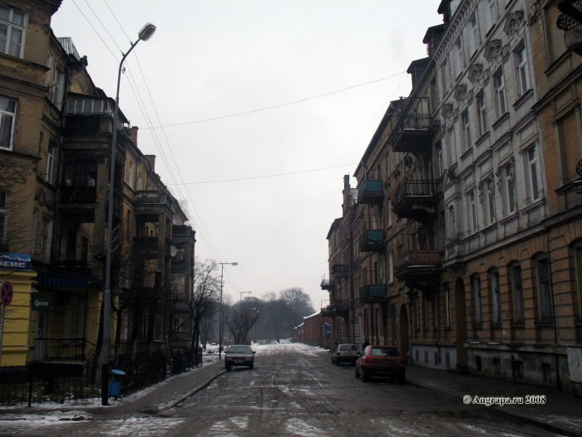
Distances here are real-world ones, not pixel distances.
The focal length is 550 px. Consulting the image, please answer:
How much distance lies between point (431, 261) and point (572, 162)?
12835 mm

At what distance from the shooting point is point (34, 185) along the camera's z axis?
21.9 m

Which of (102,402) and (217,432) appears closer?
(217,432)

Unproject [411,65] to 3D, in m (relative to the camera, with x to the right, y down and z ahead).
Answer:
(7.57, -9.57, 34.59)

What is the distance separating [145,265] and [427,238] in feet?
50.3

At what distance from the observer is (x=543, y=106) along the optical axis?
17703 mm

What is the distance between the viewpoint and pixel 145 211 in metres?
38.8

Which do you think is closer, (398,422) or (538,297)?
(398,422)

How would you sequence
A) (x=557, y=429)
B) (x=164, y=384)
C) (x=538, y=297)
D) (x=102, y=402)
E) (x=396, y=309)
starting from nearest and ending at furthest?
(x=557, y=429) < (x=102, y=402) < (x=538, y=297) < (x=164, y=384) < (x=396, y=309)

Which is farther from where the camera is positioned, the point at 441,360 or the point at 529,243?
the point at 441,360

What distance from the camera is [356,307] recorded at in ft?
176

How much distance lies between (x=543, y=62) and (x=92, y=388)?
17.7 metres

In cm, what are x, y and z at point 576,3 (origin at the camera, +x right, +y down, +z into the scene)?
(733, -551, 1420)

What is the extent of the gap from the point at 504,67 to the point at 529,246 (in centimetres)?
704

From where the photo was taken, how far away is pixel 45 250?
1016 inches

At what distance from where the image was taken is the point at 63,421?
41.2 feet

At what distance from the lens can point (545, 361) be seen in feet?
57.0

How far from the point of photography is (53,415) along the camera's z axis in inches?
521

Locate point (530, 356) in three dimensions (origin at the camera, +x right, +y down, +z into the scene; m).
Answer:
(7.96, 4.60, 18.41)

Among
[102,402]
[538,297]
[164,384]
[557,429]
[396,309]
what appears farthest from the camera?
[396,309]

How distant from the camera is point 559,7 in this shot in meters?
13.9

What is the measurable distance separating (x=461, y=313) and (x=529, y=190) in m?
9.05

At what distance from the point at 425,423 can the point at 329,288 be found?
6405 centimetres
